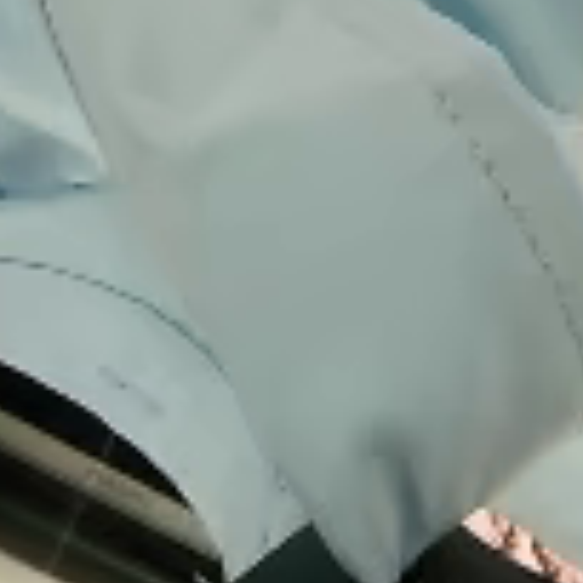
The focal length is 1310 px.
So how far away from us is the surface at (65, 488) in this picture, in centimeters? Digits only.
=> 43.4
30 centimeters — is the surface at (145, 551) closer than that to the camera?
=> Nope.
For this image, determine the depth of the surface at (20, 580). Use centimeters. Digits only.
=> 44.4
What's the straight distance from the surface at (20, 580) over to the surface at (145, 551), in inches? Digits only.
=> 1.8
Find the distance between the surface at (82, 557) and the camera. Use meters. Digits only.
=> 0.442
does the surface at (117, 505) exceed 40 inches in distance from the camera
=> Nope.
